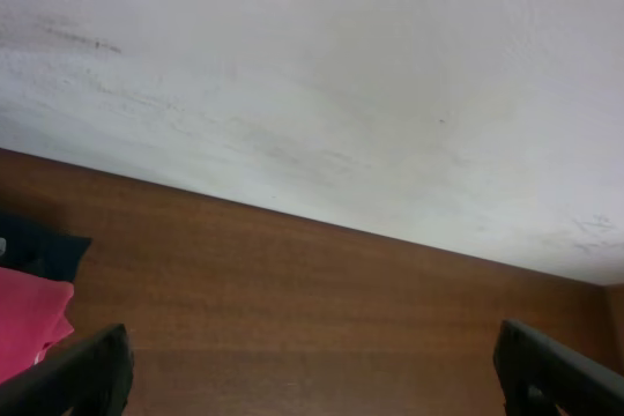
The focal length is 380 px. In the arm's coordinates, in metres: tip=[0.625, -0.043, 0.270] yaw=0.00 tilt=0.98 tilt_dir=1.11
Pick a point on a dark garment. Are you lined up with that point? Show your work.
Dark garment: pixel (44, 252)
Going straight down, the gripper lands at: (127, 352)
Offset right in the image ≈ -0.073 m
Offset up in the image ≈ 0.066 m
Image right, in the arm's axes = (cos(yaw), sin(yaw)) = (cos(0.00), sin(0.00)) = (1.000, 0.000)
Image up, in the arm's axes = (-sin(yaw), cos(yaw)) = (0.000, 1.000)
Move = offset right × image right + offset up × image up = -0.073 × (1.000, 0.000) + 0.066 × (0.000, 1.000) = (-0.073, 0.066) m
New position = tip + move = (0.625, -0.043) + (-0.073, 0.066) = (0.552, 0.023) m
Distance to move = √((-0.073)² + 0.066²) = 0.098 m
Lined up (within 0.02 m)? 0.098 ≥ 0.02, so no
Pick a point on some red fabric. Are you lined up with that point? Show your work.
Red fabric: pixel (6, 304)
Going straight down, the gripper lands at: (127, 352)
Offset right in the image ≈ -0.076 m
Offset up in the image ≈ 0.018 m
Image right, in the arm's axes = (cos(yaw), sin(yaw)) = (cos(0.00), sin(0.00)) = (1.000, 0.000)
Image up, in the arm's axes = (-sin(yaw), cos(yaw)) = (0.000, 1.000)
Move = offset right × image right + offset up × image up = -0.076 × (1.000, 0.000) + 0.018 × (0.000, 1.000) = (-0.076, 0.018) m
New position = tip + move = (0.625, -0.043) + (-0.076, 0.018) = (0.549, -0.025) m
Distance to move = √((-0.076)² + 0.018²) = 0.078 m
Lined up (within 0.02 m)? 0.078 ≥ 0.02, so no
